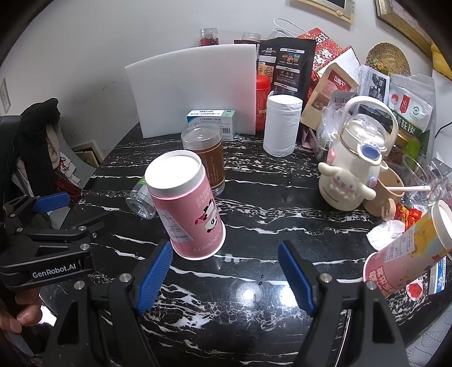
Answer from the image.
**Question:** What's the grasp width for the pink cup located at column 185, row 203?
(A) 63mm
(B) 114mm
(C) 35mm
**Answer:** (A) 63mm

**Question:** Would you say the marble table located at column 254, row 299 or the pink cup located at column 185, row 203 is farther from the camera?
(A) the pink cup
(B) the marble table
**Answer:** (B) the marble table

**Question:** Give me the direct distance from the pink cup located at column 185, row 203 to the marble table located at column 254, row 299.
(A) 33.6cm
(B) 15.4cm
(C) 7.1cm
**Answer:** (B) 15.4cm

